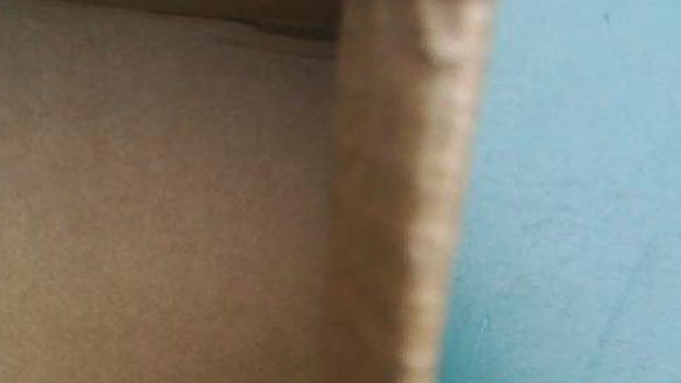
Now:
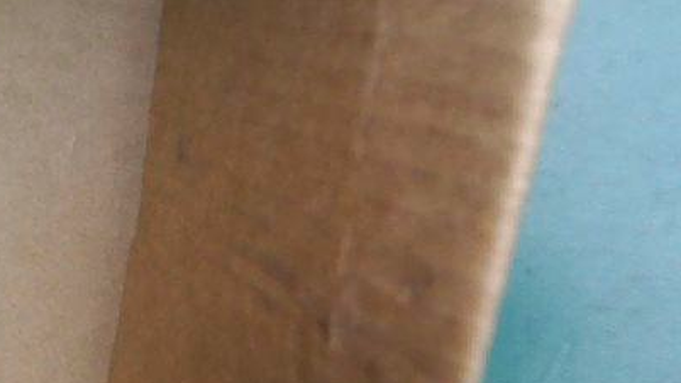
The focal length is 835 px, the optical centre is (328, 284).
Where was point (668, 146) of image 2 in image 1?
[527, 200]
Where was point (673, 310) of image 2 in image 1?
[545, 293]
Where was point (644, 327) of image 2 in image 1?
[530, 305]
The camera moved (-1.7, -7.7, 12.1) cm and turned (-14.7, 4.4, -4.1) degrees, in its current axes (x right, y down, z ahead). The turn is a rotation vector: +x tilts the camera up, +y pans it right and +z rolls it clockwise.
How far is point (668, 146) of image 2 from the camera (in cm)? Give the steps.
In image 1: (527, 200)
Lens distortion: small
Corrected for the turn = (527, 200) rotated by (14.7, -4.4, 4.1) degrees = (483, -11)
Parallax in x = 483 - 668 = -185 px
Pixels from centre = 483 - 328 = 155 px
Depth = (focal length * move right - pixels from centre * move ahead) / parallax = (835 * (-1.7) - 155 * 12.1) / (-185) = (-1419.5 - 1875.5) / (-185) = -3295 / (-185) = 17.8 cm
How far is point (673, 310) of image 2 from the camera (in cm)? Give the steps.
In image 1: (545, 293)
Lens distortion: small
Corrected for the turn = (545, 293) rotated by (14.7, -4.4, 4.1) degrees = (489, 90)
Parallax in y = 90 - 310 = -220 px
Pixels from centre = 90 - 284 = -194 px
Depth = (focal length * move down - pixels from centre * move ahead) / parallax = (835 * (-7.7) - (-194) * 12.1) / (-220) = (-6429.5 - (-2347.4)) / (-220) = -4082.1 / (-220) = 18.6 cm
